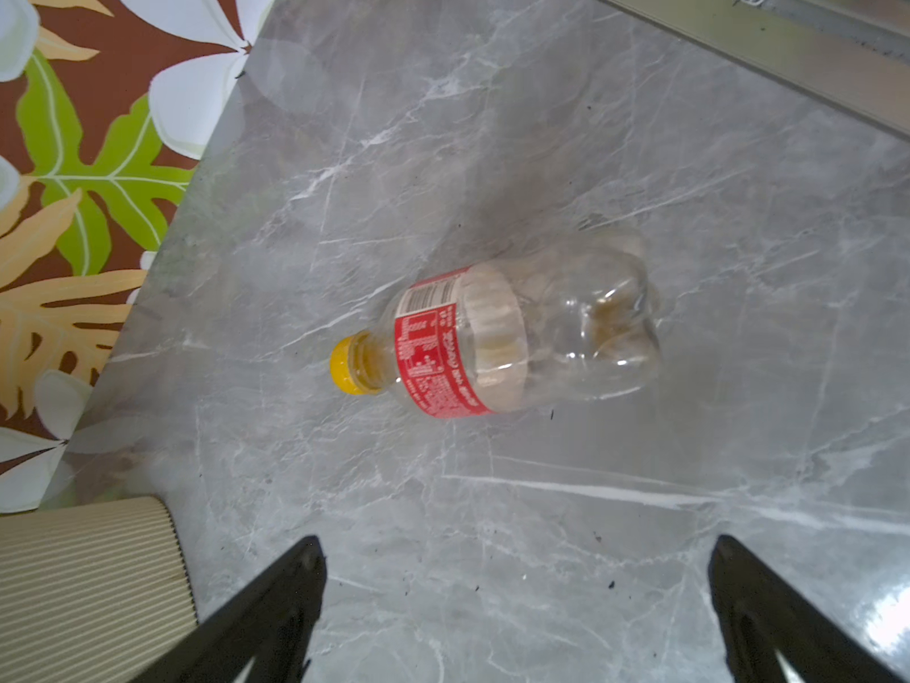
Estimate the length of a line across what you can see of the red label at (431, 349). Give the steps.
Real span ~ 4.3 cm
Endpoints: (419, 312), (453, 417)
Span in pixels = sqrt((453 - 419)**2 + (417 - 312)**2) = 110 px
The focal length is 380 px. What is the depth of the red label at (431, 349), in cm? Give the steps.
Depth = focal length * real span / span in pixels = 380 * 4.3 / 110 = 14.9 cm
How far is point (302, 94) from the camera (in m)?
0.304
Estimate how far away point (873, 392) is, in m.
0.136
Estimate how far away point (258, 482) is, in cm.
28.5
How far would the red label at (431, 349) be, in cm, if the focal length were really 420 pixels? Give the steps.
Depth = focal length * real span / span in pixels = 420 * 4.3 / 110 = 16.4 cm
